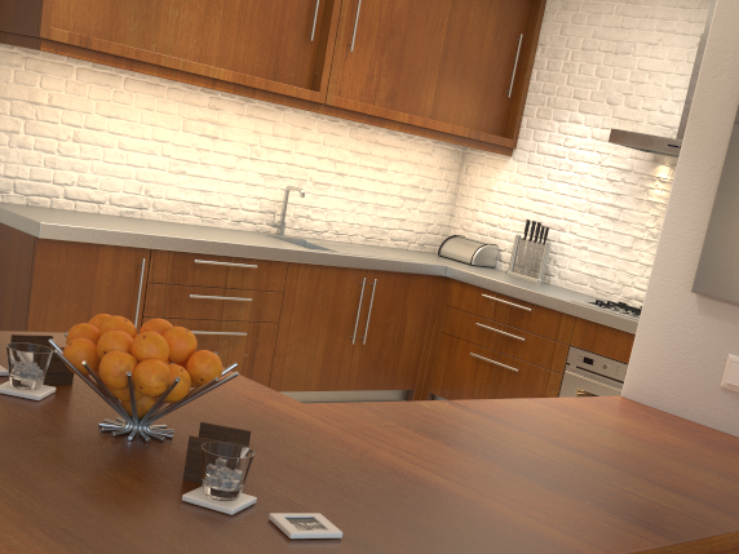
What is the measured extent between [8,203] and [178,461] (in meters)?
4.07

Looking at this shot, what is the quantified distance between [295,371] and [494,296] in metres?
1.32

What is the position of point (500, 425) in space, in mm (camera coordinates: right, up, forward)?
(344, -388, 2932)

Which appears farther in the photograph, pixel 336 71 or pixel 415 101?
pixel 415 101

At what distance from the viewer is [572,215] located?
23.9ft

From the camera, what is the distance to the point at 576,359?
6.44 meters

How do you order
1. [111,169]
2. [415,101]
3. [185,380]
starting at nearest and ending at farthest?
[185,380] < [111,169] < [415,101]

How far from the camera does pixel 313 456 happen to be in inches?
91.4

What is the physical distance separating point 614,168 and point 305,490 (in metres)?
5.36

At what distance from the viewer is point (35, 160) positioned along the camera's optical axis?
5.96 meters

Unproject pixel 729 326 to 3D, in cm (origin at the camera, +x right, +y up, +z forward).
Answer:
(111, -15, 344)

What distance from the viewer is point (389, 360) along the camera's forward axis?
7.07 m

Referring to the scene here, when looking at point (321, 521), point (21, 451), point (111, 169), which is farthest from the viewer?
point (111, 169)

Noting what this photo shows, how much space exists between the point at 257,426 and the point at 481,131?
5284 millimetres

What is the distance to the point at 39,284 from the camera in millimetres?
5427

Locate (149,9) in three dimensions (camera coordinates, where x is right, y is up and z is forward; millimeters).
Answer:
(-1035, 1246, 5749)

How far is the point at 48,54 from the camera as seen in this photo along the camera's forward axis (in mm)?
5911

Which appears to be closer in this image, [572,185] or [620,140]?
[620,140]

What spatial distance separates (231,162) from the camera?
266 inches

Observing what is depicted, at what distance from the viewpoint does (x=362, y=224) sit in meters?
7.51

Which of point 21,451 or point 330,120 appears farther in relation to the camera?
point 330,120

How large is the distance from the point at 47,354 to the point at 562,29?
223 inches

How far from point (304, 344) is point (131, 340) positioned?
4.39m
